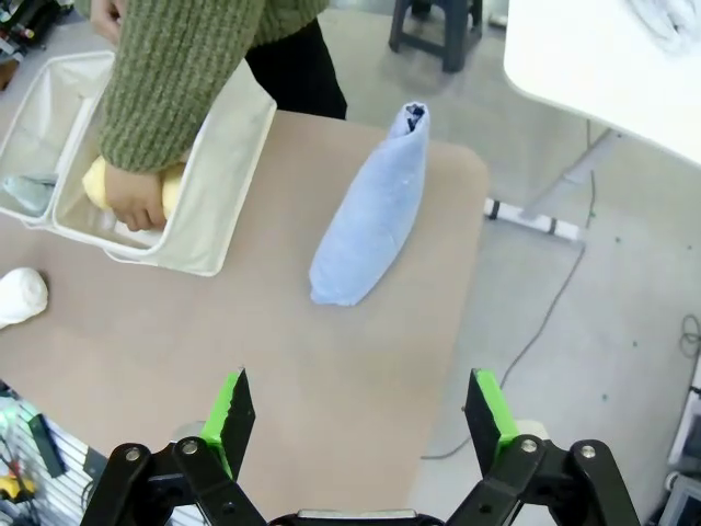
Does pixel (135, 111) sit beyond the 20 centimetres mark from the camera?
Answer:
yes
Calculate the distance from pixel (50, 45) to pixel (548, 135). (in cm) Digits only.
Answer:
319
Where along the depth axis is pixel (195, 339), counting from the camera, in cm? Digits only.
Answer:
51
Pixel (645, 362) or pixel (548, 135), farther from camera?
Answer:
pixel (548, 135)
is the camera less than 100 centimetres away from pixel (50, 45)
Answer:
no
Please report the distance between the lens and pixel (263, 298). (in cm) Digits only.
Answer:
51
Find out if pixel (230, 265) is farther than 30 centimetres from the camera
Answer:
yes
